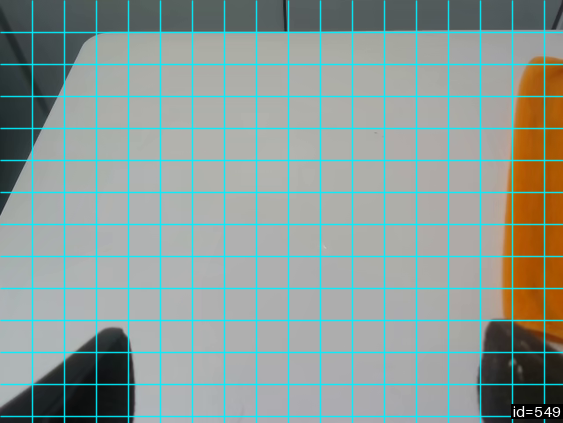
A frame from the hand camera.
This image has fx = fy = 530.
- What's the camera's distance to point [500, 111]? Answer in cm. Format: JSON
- {"value_cm": 55.2}
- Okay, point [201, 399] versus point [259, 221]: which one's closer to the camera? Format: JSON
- {"value": "point [201, 399]"}
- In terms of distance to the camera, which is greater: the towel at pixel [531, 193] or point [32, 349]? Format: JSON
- {"value": "towel at pixel [531, 193]"}
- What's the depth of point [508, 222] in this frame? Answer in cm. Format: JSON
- {"value_cm": 45.8}
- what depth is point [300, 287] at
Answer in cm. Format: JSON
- {"value_cm": 42.3}
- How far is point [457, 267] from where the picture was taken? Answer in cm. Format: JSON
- {"value_cm": 43.2}
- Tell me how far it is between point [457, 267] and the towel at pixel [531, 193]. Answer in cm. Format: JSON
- {"value_cm": 10.6}
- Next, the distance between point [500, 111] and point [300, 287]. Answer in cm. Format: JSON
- {"value_cm": 29.4}
